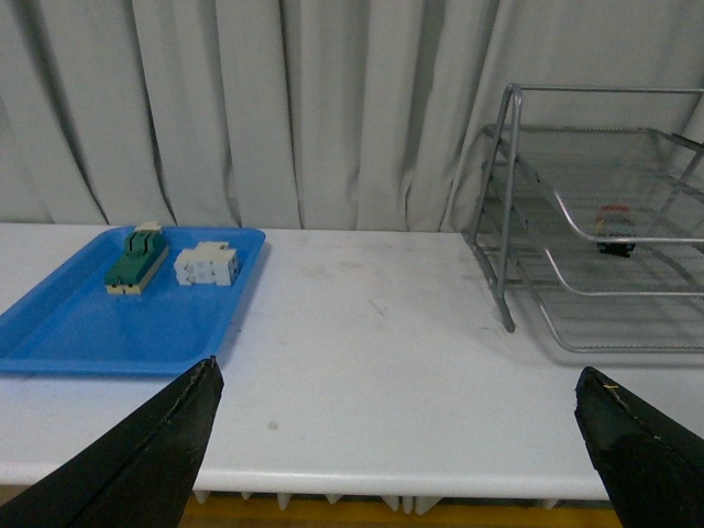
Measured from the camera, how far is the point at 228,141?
0.667 m

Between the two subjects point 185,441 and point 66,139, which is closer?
point 185,441

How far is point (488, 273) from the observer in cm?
62.9

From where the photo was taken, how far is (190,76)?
0.606 meters

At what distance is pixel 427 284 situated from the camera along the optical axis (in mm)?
623

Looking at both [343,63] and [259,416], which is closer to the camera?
[259,416]

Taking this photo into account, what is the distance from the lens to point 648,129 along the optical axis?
63.1 cm

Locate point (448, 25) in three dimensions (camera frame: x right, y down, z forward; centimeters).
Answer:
(12.5, -31.7, 56.4)

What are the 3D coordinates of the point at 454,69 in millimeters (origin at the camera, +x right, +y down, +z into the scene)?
(141, -273, 595)

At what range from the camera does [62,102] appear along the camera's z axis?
0.641 m

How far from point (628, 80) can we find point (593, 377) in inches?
26.52

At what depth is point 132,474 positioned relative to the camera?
6.8 centimetres

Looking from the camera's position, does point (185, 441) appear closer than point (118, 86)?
Yes

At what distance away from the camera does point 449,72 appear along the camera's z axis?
0.596 meters

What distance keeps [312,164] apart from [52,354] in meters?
0.424

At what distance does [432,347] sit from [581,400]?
1.366 ft

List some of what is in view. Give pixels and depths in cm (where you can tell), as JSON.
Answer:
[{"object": "white block", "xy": [207, 265], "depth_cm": 58.7}, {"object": "green-topped block", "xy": [136, 260], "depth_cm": 60.7}, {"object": "blue tray", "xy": [100, 318], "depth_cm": 54.3}, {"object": "button", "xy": [615, 224]}]

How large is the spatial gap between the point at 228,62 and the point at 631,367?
627 mm
